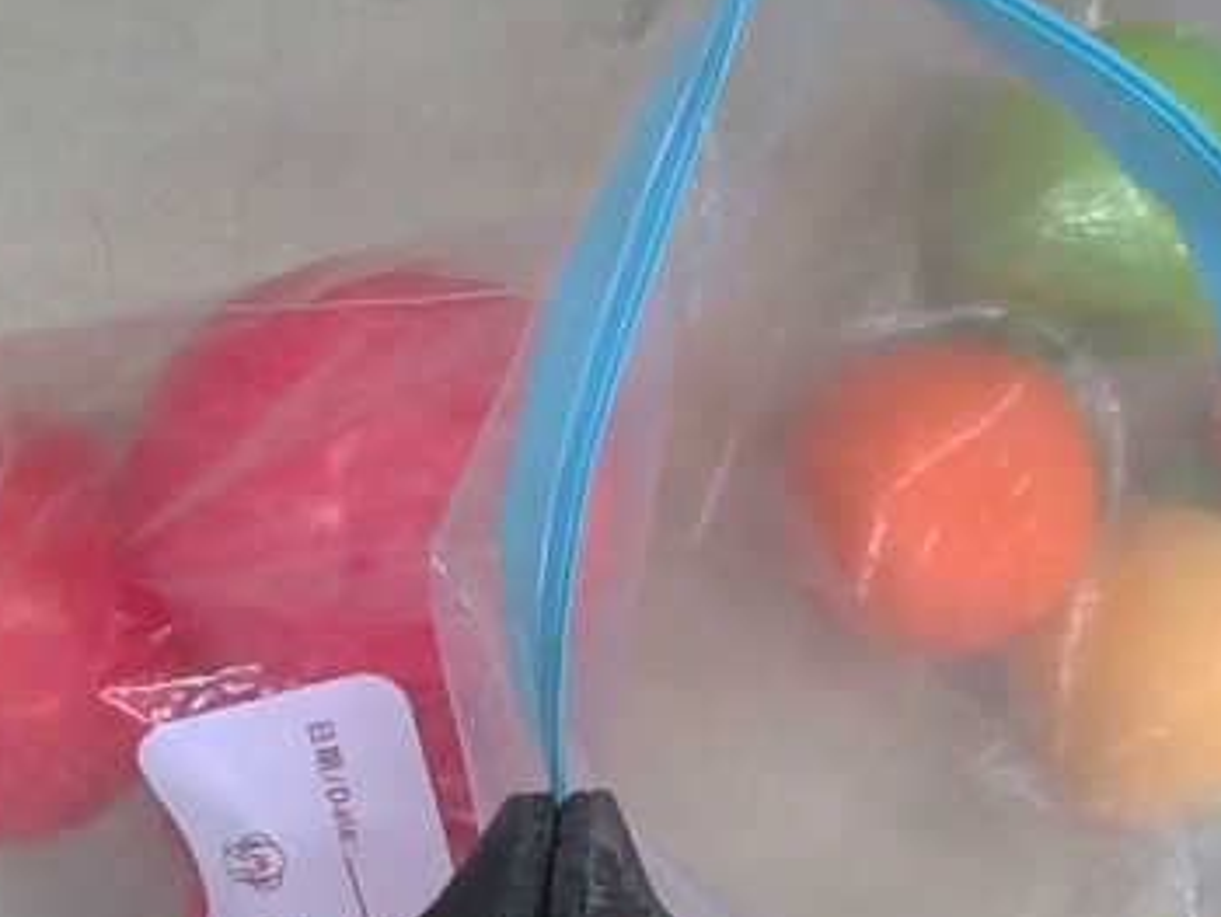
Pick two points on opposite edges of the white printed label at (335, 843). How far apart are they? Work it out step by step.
Physical size ≈ 3.5 cm
Edge pixels: (204, 886), (436, 812)
Apparent size = sqrt((436 - 204)^2 + (886 - 812)^2) = 244 px
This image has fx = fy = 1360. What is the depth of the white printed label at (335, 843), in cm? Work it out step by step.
Depth = focal length * physical size / apparent size = 1360 * 3.5 / 244 = 19.5 cm
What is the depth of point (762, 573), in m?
0.356
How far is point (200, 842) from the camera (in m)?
0.194
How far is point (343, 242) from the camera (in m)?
0.305
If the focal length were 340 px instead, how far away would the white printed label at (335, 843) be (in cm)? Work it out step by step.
Depth = focal length * physical size / apparent size = 340 * 3.5 / 244 = 4.9 cm
